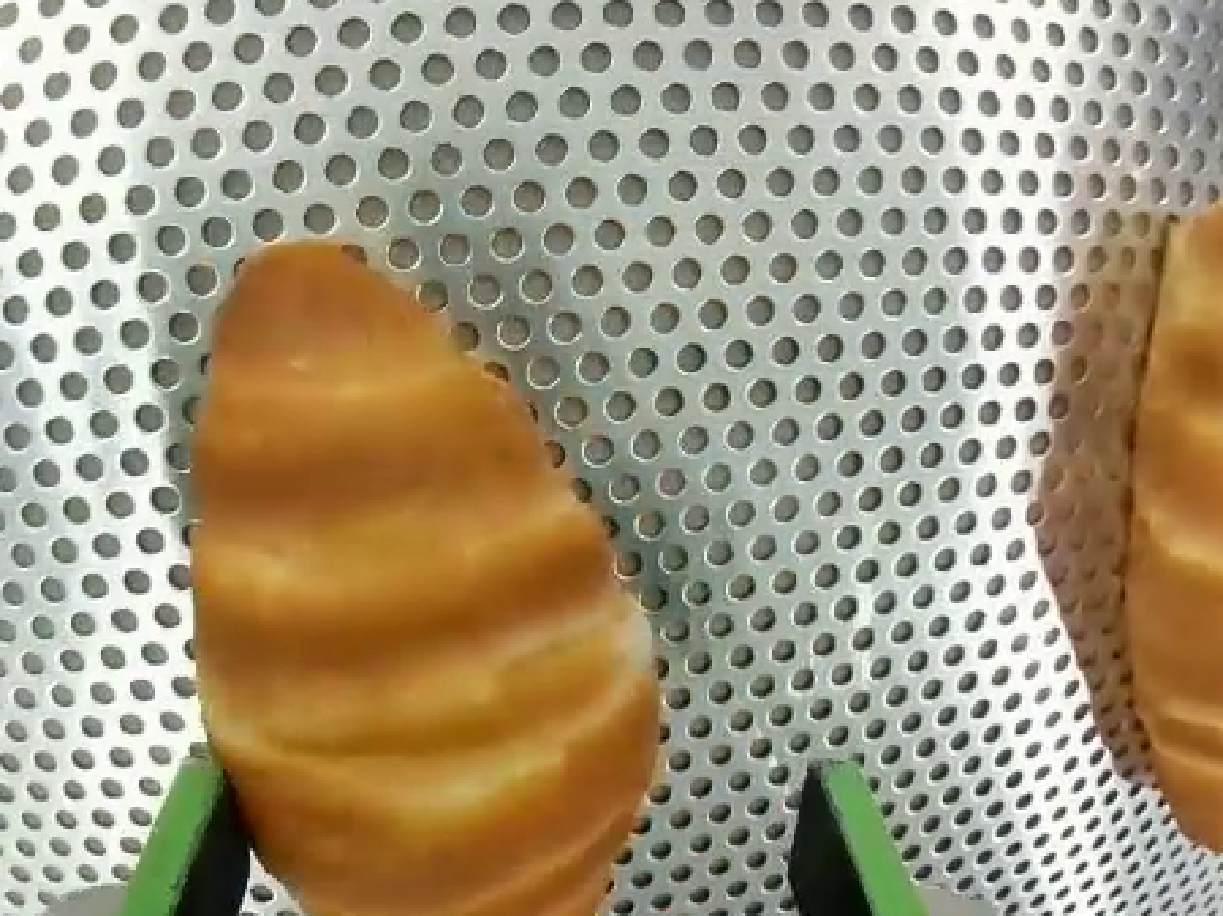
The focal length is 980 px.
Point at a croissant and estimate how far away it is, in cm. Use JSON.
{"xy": [428, 670], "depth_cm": 12.2}
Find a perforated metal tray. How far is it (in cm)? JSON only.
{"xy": [784, 148], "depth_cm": 14.7}
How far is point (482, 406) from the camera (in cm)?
13.0
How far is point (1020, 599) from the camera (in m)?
0.18
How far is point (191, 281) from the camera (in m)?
0.15
